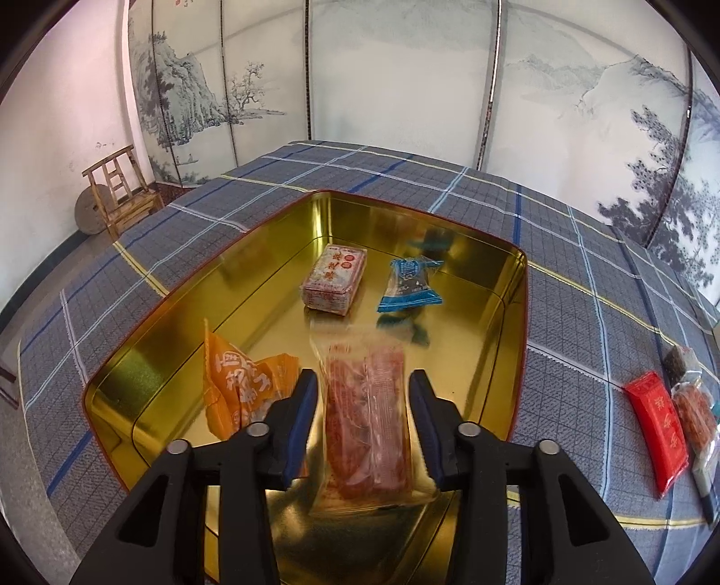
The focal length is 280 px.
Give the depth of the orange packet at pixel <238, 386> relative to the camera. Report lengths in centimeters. About 11.1 cm.
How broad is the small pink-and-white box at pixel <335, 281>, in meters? About 0.034 m.
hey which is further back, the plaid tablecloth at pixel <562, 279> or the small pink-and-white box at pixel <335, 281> The plaid tablecloth.
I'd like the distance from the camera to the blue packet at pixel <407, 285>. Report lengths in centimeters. About 18.3 cm.
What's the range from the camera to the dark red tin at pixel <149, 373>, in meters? About 0.126 m.
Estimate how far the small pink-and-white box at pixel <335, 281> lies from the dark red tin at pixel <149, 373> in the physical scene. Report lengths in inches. About 5.3 in.
